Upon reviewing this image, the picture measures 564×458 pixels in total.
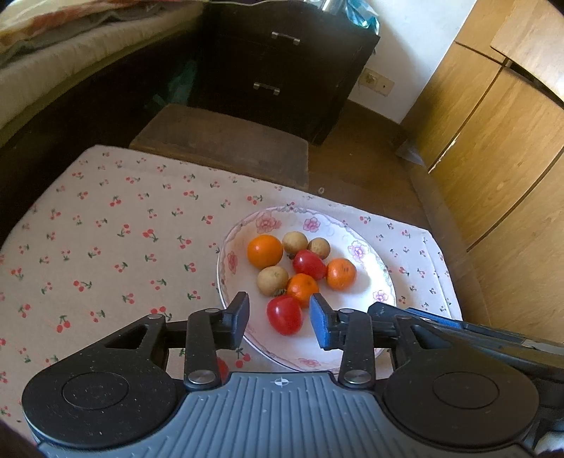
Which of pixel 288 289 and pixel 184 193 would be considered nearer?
pixel 288 289

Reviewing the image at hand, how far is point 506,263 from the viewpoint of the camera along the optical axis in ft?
1.787

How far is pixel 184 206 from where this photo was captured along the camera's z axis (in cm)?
28.9

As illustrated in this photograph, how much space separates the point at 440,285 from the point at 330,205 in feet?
0.681

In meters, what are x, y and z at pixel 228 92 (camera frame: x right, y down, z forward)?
(-0.184, -0.508, 0.807)

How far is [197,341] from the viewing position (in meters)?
0.078

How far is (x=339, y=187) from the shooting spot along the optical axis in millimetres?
861

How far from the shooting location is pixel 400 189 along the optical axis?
1019 mm

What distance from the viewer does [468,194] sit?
29.06 inches

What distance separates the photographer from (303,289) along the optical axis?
235 millimetres

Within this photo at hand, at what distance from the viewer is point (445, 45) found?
0.829 m

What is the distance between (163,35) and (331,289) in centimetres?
66.5

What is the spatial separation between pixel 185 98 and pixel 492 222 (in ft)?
3.538

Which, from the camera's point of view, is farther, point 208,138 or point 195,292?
point 208,138

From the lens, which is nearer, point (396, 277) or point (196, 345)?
point (196, 345)

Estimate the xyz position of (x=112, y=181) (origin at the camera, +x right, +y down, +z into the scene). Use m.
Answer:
(-0.208, -0.070, 0.271)

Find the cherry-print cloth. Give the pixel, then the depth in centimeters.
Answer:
[106, 247], 21.9 centimeters

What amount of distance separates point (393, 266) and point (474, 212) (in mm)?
618
